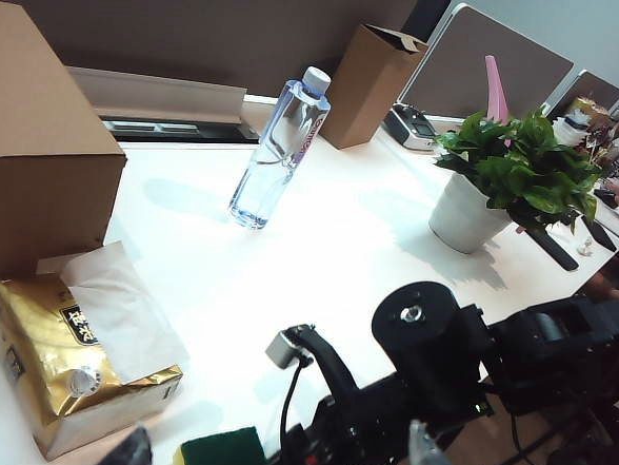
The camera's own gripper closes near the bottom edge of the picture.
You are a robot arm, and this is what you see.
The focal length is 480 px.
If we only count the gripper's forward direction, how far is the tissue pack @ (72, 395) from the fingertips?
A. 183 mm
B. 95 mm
A.
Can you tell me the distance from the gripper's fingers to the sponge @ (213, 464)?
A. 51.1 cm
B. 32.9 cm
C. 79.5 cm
B.
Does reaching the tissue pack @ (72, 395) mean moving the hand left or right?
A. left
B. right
A.
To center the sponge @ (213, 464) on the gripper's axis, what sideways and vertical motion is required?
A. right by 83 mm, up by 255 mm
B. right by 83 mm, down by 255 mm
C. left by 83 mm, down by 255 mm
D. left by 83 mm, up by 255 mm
C.
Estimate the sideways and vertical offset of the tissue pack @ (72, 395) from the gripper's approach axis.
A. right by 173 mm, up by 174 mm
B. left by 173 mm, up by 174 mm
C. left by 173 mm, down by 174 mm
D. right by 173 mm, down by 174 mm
C.
